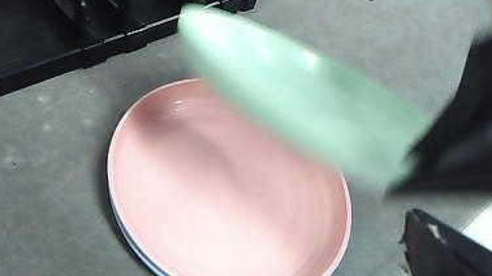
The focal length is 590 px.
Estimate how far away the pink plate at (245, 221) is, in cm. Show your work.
Real size ~ 19.4 cm
Edges: (114, 132), (330, 274)
Size in pixels = sqrt((330 - 114)**2 + (274 - 132)**2) = 258 px
Depth = focal length * real size / size in pixels = 590 * 19.4 / 258 = 44.4 cm
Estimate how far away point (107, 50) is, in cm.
55.2
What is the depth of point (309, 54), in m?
0.42
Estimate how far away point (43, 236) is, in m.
0.44
